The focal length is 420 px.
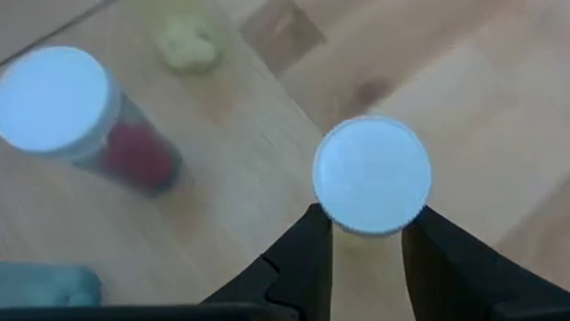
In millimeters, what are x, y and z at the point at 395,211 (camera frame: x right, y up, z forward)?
(23, -10, 84)

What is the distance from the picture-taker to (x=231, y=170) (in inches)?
6.26

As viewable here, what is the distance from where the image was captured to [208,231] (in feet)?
0.505

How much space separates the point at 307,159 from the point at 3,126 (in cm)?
9.3

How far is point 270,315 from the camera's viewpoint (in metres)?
0.045

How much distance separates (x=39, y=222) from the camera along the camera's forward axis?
158 millimetres

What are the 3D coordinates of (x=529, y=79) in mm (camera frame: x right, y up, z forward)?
(129, 42, 209)

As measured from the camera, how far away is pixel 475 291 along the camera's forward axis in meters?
0.061

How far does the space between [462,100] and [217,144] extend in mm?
128

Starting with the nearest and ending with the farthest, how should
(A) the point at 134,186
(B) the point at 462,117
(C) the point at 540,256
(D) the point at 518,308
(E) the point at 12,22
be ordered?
1. (D) the point at 518,308
2. (A) the point at 134,186
3. (C) the point at 540,256
4. (B) the point at 462,117
5. (E) the point at 12,22

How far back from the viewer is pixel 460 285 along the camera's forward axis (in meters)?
0.066

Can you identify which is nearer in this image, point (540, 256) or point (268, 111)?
point (268, 111)

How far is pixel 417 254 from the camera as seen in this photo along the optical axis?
88 mm

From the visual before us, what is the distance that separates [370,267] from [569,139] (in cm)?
13.4

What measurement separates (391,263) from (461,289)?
8.2cm

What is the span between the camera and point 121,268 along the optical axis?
5.99 inches

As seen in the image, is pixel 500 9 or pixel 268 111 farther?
pixel 500 9

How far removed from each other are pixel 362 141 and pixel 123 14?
0.134m

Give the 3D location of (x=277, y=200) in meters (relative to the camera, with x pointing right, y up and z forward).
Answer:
(-0.002, -0.015, 0.155)

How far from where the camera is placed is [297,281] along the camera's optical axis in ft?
0.218

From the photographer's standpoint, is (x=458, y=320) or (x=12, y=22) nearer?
(x=458, y=320)

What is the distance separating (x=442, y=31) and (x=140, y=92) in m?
0.156

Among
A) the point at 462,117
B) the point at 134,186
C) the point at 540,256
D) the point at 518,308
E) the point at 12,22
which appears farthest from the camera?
the point at 12,22
